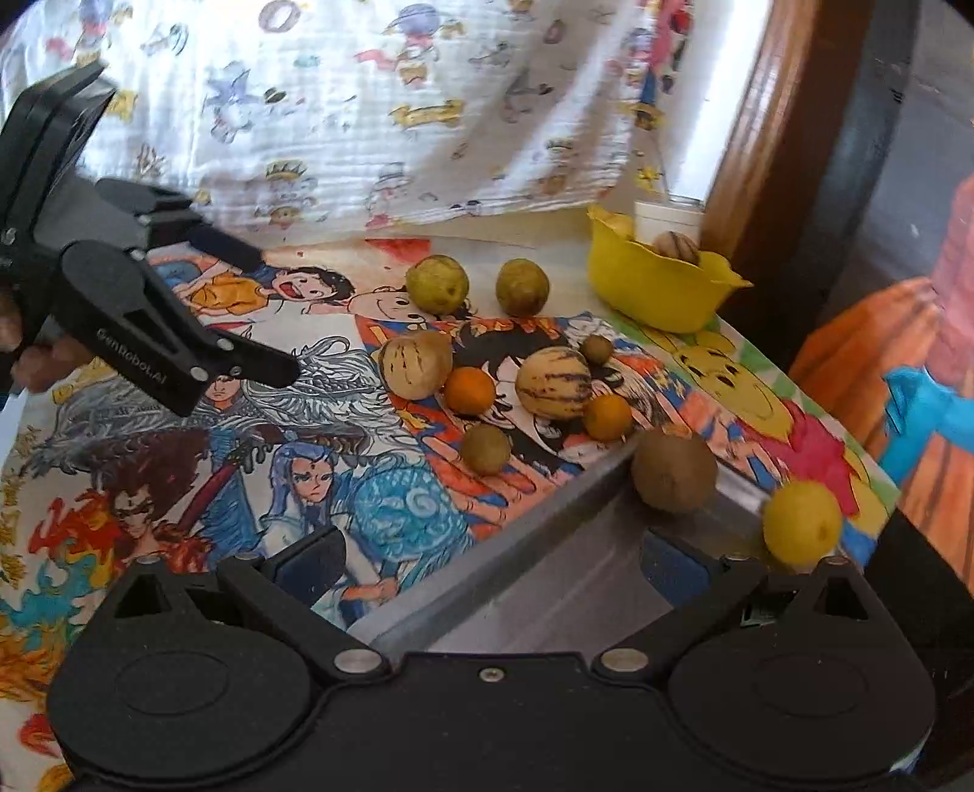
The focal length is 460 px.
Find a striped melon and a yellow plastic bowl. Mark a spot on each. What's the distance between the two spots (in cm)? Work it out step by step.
Striped melon: at (553, 383), depth: about 28.8 cm
Yellow plastic bowl: at (671, 295), depth: about 45.3 cm
Offset in the image plane: about 19.0 cm
Depth offset = 45.3 - 28.8 = 16.5 cm
Total distance = sqrt(offset in the image plane^2 + depth offset^2) = sqrt(19.0^2 + 16.5^2) = 25.2 cm
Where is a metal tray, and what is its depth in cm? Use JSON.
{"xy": [559, 581], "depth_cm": 20.8}
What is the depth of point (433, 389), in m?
0.278
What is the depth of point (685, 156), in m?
0.555
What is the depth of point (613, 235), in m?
0.454
